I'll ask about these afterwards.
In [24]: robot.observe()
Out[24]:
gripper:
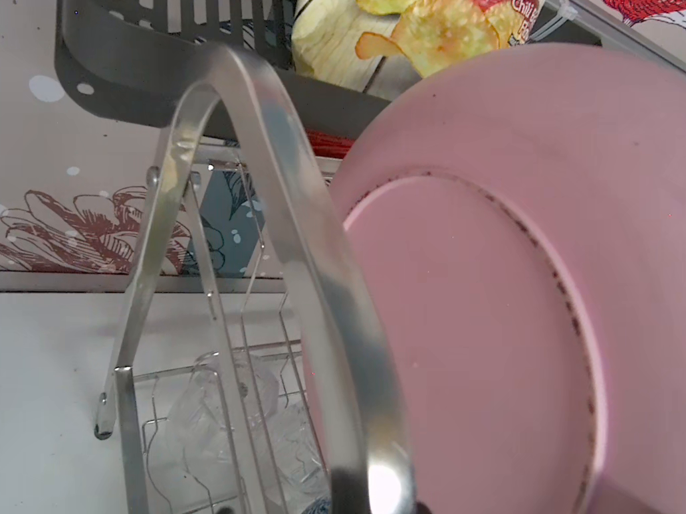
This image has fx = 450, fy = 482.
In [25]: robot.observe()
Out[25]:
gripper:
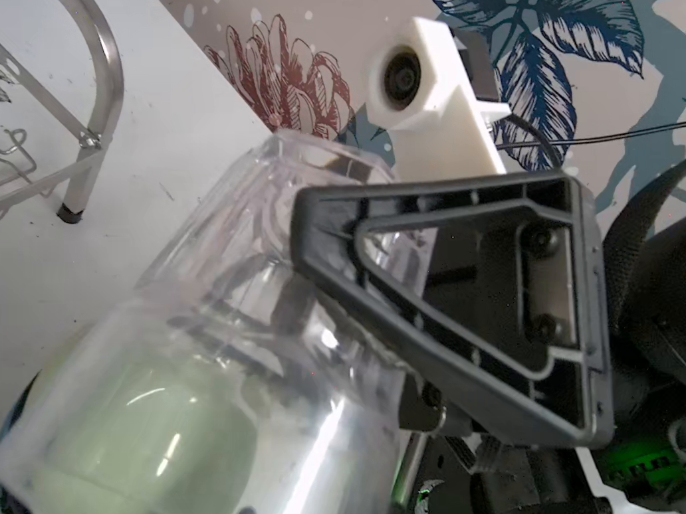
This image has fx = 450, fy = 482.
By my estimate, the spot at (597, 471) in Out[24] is 10.5 centimetres from the camera.
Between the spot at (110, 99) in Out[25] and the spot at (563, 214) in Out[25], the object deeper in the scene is the spot at (110, 99) in Out[25].
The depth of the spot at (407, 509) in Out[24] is 7.8 centimetres.
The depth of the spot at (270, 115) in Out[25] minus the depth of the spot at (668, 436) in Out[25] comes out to 47.7 centimetres.
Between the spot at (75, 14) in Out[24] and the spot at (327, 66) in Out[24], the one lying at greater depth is the spot at (327, 66) in Out[24].
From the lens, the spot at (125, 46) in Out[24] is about 17.0 centimetres away.
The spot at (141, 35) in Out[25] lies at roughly 52.9 centimetres from the camera.
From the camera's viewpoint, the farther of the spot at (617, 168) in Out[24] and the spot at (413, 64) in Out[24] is the spot at (413, 64) in Out[24].
